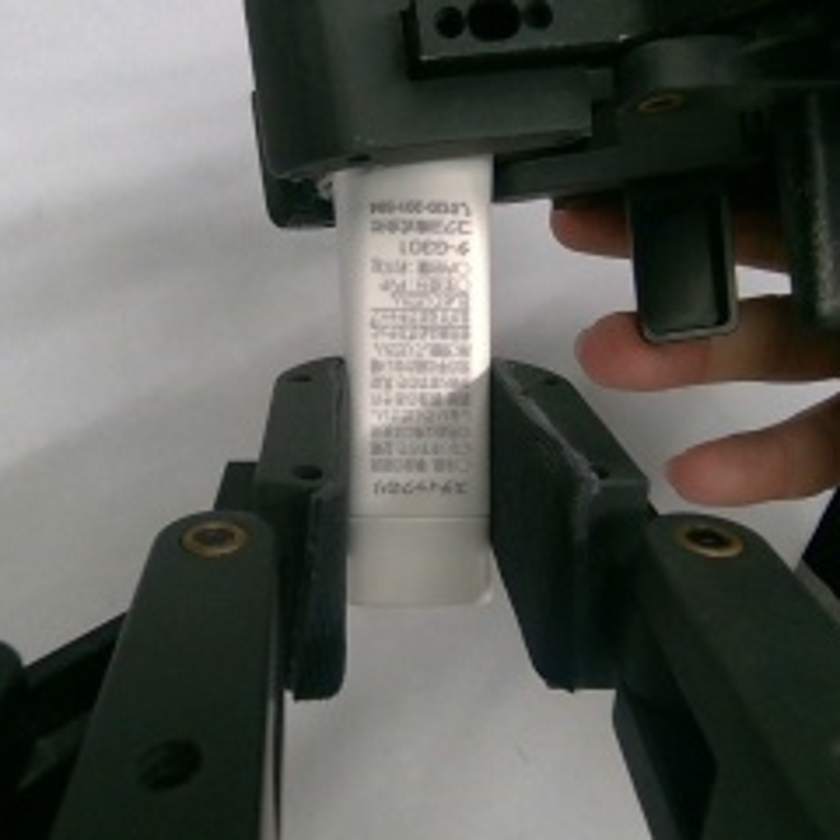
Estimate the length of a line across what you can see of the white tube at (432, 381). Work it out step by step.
Real size ≈ 1.8 cm
Edge pixels: (349, 385), (489, 379)
Apparent size = √((489 - 349)² + (385 - 379)²) = 140 px
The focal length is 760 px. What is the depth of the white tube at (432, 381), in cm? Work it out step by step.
Distance from the camera = focal length × real size / apparent size = 760 × 1.8 / 140 = 9.8 cm
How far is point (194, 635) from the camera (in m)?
0.060
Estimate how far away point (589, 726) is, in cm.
18.6
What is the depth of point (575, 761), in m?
0.180
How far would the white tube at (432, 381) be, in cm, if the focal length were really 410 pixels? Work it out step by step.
Distance from the camera = focal length × real size / apparent size = 410 × 1.8 / 140 = 5.3 cm
